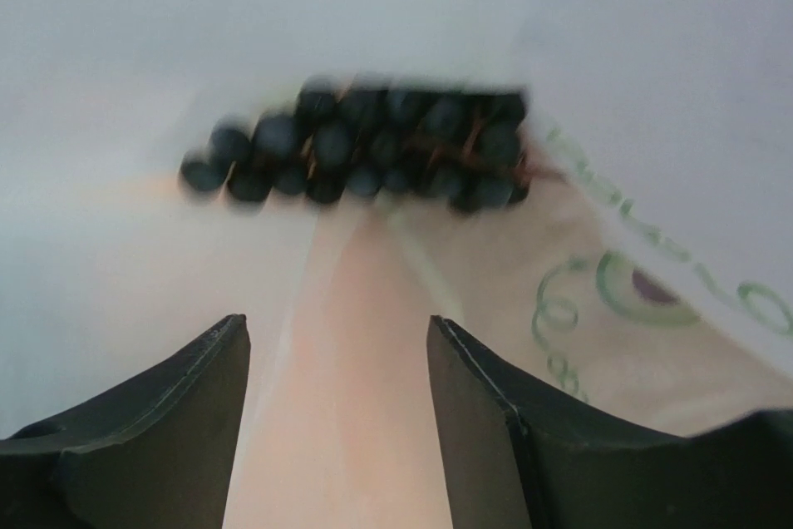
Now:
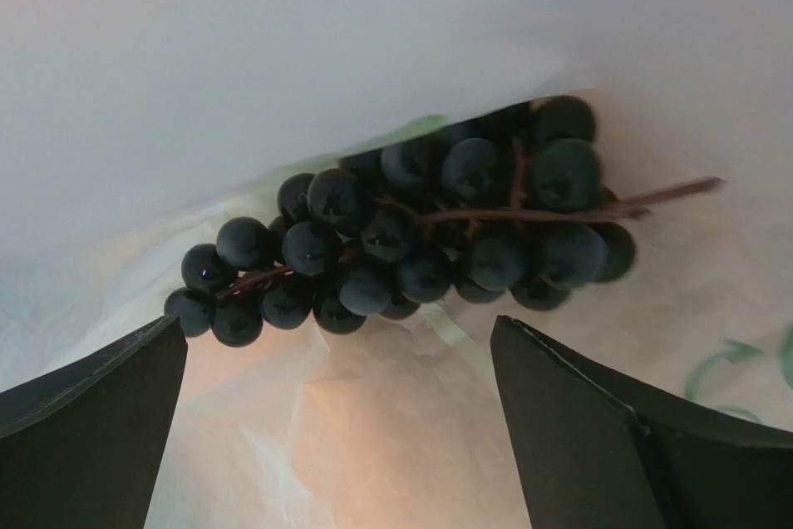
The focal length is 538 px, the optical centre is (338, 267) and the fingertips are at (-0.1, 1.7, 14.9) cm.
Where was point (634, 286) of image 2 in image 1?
[522, 213]
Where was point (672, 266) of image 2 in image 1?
[548, 205]
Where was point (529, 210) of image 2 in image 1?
[474, 155]
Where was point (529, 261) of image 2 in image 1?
[467, 186]
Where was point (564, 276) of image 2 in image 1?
[483, 201]
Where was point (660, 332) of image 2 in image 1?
[531, 246]
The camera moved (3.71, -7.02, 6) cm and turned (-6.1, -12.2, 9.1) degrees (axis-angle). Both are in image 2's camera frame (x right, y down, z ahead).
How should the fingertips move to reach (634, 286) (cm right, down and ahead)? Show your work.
In image 1: (522, 213)
Lens distortion: small
Without the rotation = (522, 213) rotated by (6.1, 12.2, -9.1) degrees = (650, 103)
Disparity in y = 103 − 286 = -183 px
Pixels from centre = 103 − 267 = -164 px
Depth = (focal length × move down − pixels from centre × move ahead) ÷ disparity = (538 × (-7.02) − (-164) × 6) ÷ (-183) = (-3776.76 − (-984)) ÷ (-183) = -2792.76 ÷ (-183) = 15.3 cm
Right of the camera = (x − centre x) × depth ÷ focal length = (634 − 338) × 15.3 ÷ 538 = 8.4 cm
Down from the camera = (y − centre y) × depth ÷ focal length = (286 − 267) × 15.3 ÷ 538 = 0.5 cm
Offset = (right, down, depth) − fingertips = (8.4, 0.5, 15.3) − (-0.1, 1.7, 14.9) = (8.5, -1.2, 0.4) cm
Would closing now pinch that exact spot? no
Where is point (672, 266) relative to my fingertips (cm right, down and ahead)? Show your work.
In image 1: (548, 205)
Lens distortion: small
Without the rotation = (548, 205) rotated by (6.1, 12.2, -9.1) degrees = (681, 88)
Disparity in y = 88 − 266 = -178 px
Pixels from centre = 88 − 267 = -179 px
Depth = (focal length × move down − pixels from centre × move ahead) ÷ disparity = (538 × (-7.02) − (-179) × 6) ÷ (-178) = (-3776.76 − (-1074)) ÷ (-178) = -2702.76 ÷ (-178) = 15.2 cm
Right of the camera ≈ 9.6 cm
Down from the camera ≈ 0.0 cm
Offset = (right, down, depth) − fingertips = (9.6, 0.0, 15.2) − (-0.1, 1.7, 14.9) = (9.7, -1.7, 0.3) cm
Would closing now pinch that exact spot? no
